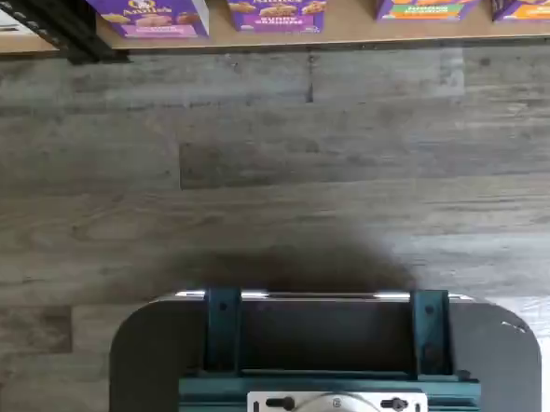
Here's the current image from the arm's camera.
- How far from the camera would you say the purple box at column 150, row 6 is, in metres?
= 0.771
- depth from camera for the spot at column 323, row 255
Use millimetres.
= 977
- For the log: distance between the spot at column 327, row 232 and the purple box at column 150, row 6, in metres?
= 0.458
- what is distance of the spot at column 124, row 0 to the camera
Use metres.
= 0.747
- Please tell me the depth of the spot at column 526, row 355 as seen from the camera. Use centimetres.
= 64.9
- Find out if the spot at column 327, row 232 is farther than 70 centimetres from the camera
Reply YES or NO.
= YES
